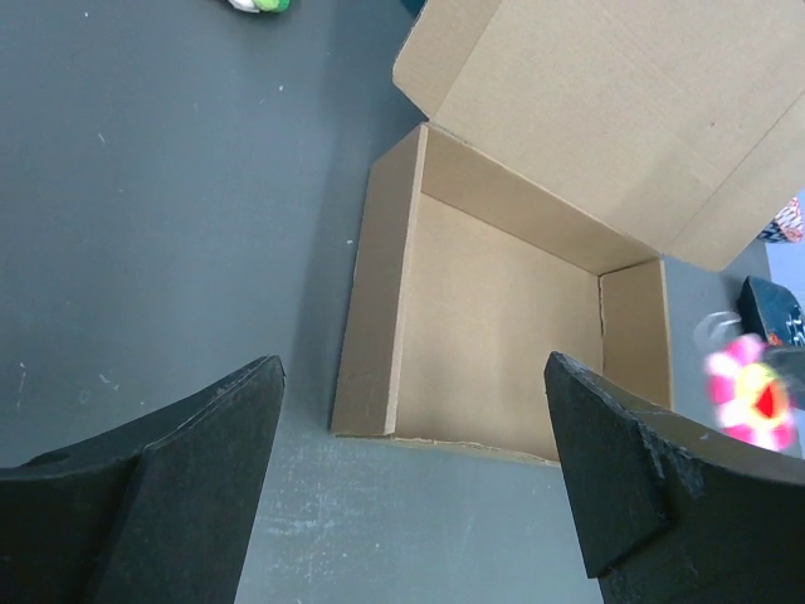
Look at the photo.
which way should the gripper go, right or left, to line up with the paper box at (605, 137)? right
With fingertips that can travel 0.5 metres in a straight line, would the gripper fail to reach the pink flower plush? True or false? False
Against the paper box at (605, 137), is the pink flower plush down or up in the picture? down
